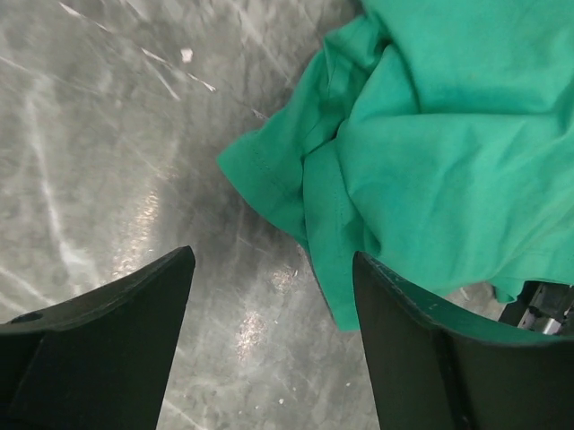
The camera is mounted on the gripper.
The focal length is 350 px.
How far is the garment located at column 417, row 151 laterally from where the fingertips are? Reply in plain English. Just about 67 millimetres right.
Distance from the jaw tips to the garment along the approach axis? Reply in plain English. Something like 48 millimetres.
